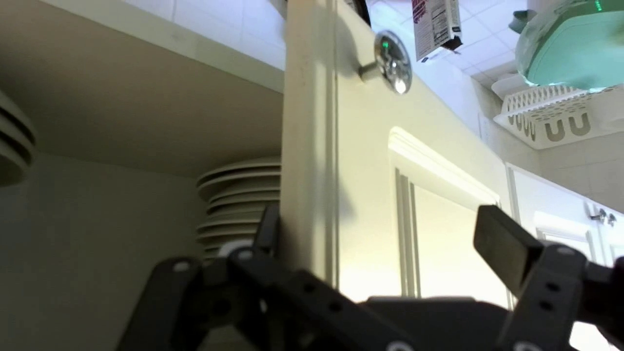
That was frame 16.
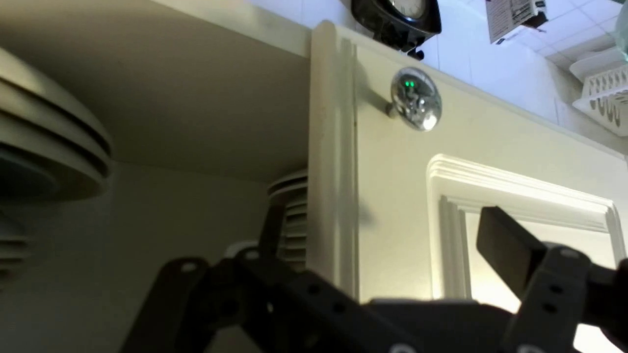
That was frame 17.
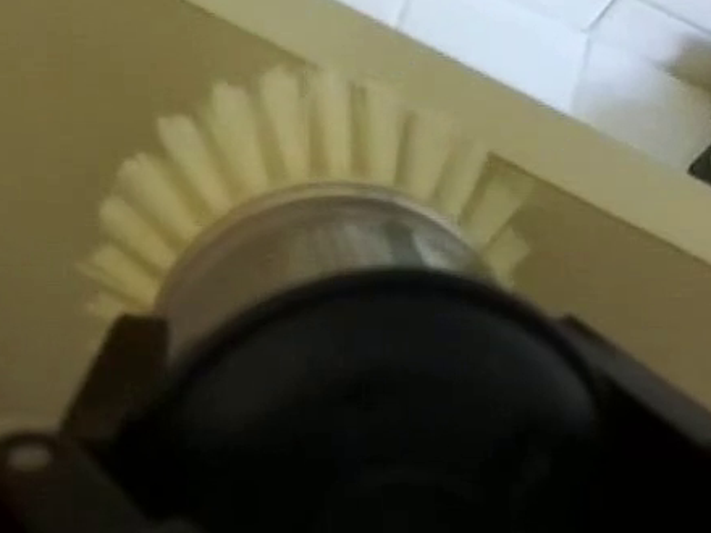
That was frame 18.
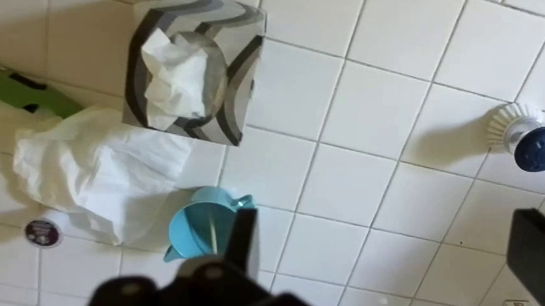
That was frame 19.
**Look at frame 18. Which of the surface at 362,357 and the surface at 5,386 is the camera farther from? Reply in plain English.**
The surface at 5,386, it's more distant.

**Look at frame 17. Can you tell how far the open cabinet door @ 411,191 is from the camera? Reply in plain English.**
Somewhere near 6.7 in.

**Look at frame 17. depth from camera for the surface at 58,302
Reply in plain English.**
About 12.7 in from the camera.

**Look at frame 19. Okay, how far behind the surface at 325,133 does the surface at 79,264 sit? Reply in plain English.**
It's 3.7 in deeper.

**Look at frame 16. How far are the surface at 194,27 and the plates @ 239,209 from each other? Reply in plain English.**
It comes to 13.3 in.

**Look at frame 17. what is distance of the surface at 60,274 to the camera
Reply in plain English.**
Close to 12.9 in.

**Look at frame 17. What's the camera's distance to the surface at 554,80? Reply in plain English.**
The surface at 554,80 sits about 40.8 in away.

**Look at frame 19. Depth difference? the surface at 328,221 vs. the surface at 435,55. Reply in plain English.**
Estimated 4.2 in.

